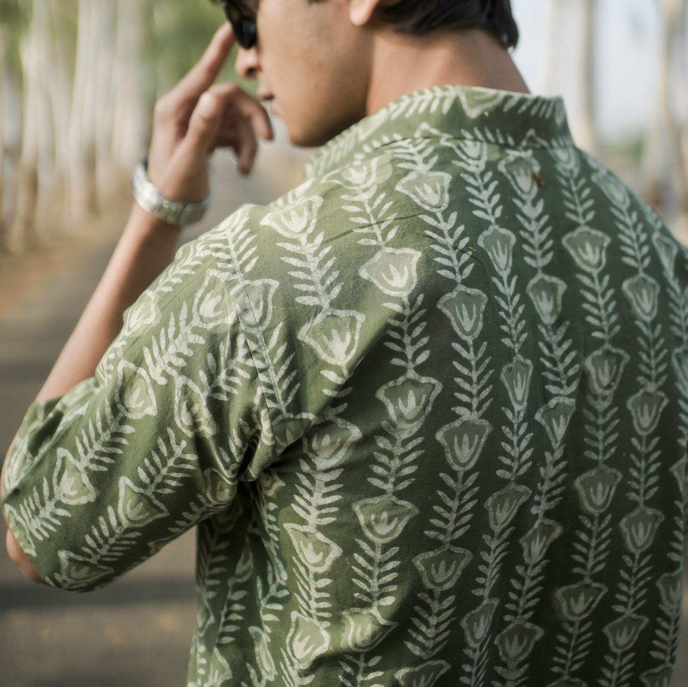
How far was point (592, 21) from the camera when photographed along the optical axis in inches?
339

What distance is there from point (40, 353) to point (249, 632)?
4.87 meters

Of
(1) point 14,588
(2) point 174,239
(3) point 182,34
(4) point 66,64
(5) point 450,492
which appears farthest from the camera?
(3) point 182,34

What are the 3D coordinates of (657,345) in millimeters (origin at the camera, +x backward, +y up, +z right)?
(-1043, -3, 426)

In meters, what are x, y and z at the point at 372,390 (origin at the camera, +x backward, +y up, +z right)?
(-0.86, -0.05, 0.03)

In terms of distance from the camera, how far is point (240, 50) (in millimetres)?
1309

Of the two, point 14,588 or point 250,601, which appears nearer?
point 250,601

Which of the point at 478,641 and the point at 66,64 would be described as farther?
the point at 66,64

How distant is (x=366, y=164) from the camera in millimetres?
944

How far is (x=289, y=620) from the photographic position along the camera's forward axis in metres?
0.99

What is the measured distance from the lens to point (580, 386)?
0.99m

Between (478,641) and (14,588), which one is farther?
(14,588)

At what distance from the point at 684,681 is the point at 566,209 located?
91.1 inches

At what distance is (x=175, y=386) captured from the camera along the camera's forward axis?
0.85 metres

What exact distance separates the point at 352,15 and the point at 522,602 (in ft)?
2.71

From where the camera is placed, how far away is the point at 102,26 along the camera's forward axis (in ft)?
49.9

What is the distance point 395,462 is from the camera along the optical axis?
2.88 ft

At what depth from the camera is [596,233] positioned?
103 cm

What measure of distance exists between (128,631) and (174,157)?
1.84 meters

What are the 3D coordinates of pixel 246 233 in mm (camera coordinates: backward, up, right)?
(-870, 125, -111)

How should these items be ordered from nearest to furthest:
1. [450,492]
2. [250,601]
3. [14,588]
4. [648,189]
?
1. [450,492]
2. [250,601]
3. [14,588]
4. [648,189]

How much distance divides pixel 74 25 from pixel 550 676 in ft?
60.0

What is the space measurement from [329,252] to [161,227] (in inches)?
20.7
